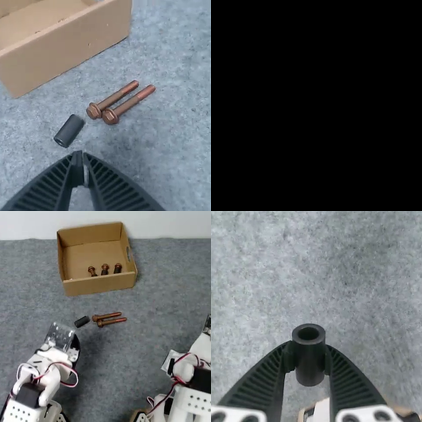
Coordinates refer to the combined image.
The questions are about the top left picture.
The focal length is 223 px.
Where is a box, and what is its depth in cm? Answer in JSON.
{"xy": [62, 47], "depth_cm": 27.0}
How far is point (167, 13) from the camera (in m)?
0.352
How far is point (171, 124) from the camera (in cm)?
24.7
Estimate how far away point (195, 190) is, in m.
0.209
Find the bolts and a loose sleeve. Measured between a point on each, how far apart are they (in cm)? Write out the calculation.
Bolts: pixel (127, 103), depth ≈ 25.4 cm
Loose sleeve: pixel (69, 130), depth ≈ 23.5 cm
Gap across the image ≈ 7.0 cm
Depth gap = 25.4 - 23.5 = 1.9 cm
Straight-line distance = √(gap across the image² + depth gap²) = √(7.0² + 1.9²) = 7.3 cm
